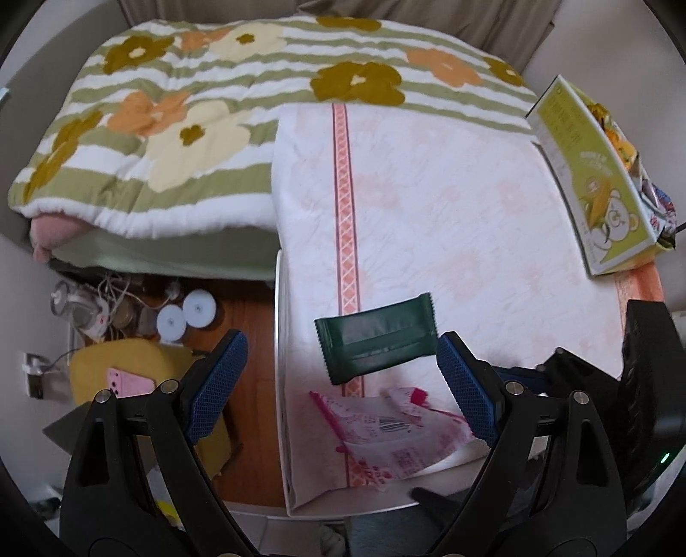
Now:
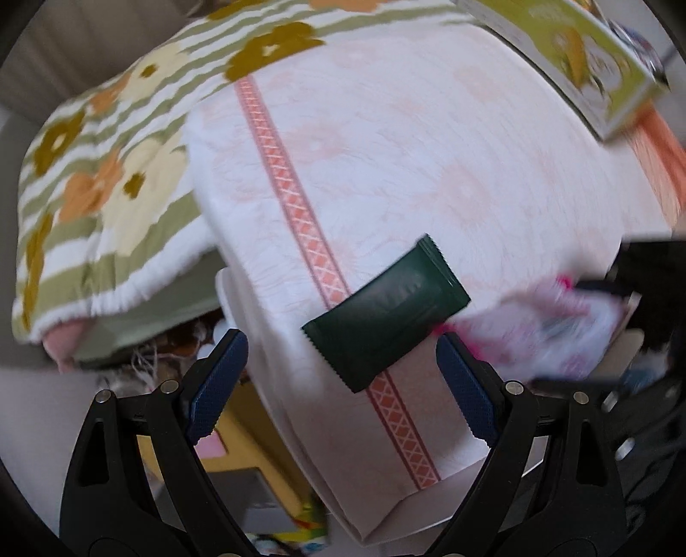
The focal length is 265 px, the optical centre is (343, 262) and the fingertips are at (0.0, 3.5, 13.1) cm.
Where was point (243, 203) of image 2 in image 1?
[306, 209]
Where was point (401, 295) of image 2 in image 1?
[396, 326]
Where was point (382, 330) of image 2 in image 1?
[372, 345]
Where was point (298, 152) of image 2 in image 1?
[362, 192]
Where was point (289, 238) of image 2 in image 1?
[332, 252]
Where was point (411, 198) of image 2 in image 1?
[428, 263]
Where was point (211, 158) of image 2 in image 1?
[292, 160]
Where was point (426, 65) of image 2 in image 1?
[480, 167]
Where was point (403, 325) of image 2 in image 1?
[388, 348]
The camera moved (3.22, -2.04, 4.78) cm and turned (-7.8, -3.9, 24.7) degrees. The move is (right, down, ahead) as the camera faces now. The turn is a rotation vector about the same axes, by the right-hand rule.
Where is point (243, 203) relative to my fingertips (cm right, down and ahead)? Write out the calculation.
In image 1: (306, 209)
Lens distortion: too large to triangulate
Estimated depth ≈ 18.3 cm
Right of the camera ≈ -7.4 cm
Down from the camera ≈ -4.4 cm
Offset = (right, down, depth) - fingertips = (-7.4, -4.4, 18.3) - (0.0, 3.5, 13.1) = (-7.4, -7.9, 5.2) cm
Between the fingers? no
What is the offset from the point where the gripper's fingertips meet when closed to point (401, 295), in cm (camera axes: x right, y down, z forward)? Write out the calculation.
In image 1: (396, 326)
Lens distortion: small
Corrected for the turn = (396, 326) rotated by (7.8, 3.9, -24.7) degrees = (428, 259)
Disparity in y = 259 - 295 = -36 px
Pixels from centre = 259 - 262 = -3 px
Depth = (focal length * move down - pixels from centre * move ahead) / disparity = (265 * (-2.04) - (-3) * 4.78) / (-36) = (-540.6 - (-14.34)) / (-36) = -526.26 / (-36) = 14.6 cm
Right of the camera = (x - centre x) * depth / focal length = (401 - 343) * 14.6 / 265 = 3.2 cm
Down from the camera = (y - centre y) * depth / focal length = (295 - 262) * 14.6 / 265 = 1.8 cm
Offset = (right, down, depth) - fingertips = (3.2, 1.8, 14.6) - (0.0, 3.5, 13.1) = (3.2, -1.7, 1.5) cm
Between the fingers? no
